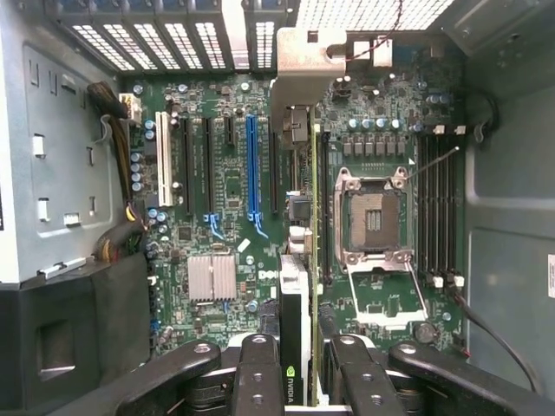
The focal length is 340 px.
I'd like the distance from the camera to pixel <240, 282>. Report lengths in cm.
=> 33.0 cm, roughly.
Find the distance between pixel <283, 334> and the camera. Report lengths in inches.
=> About 4.9 in.
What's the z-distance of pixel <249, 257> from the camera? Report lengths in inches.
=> Somewhere near 12.9 in.
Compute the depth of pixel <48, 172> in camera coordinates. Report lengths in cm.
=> Its depth is about 21.1 cm.
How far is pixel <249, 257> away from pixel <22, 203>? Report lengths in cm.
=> Just about 18.8 cm.
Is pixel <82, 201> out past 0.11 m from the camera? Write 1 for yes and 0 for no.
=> 1
